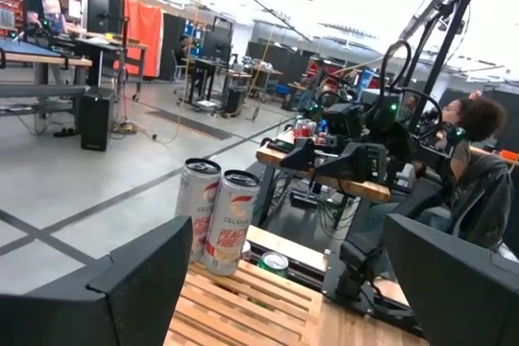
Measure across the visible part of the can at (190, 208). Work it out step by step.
True size ≈ 5.4 cm
Opposite edges: (176, 205), (211, 213)
Size in the image = √((211 - 176)² + (213 - 205)²) = 36 px
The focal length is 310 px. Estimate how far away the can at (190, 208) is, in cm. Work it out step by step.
Depth = focal length · true size / size in the image = 310 · 5.4 / 36 = 46.5 cm
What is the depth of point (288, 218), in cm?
270.6
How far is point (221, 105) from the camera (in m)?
5.542
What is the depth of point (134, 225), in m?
2.233
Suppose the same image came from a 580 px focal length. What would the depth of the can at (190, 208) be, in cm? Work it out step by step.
Depth = focal length · true size / size in the image = 580 · 5.4 / 36 = 87.0 cm
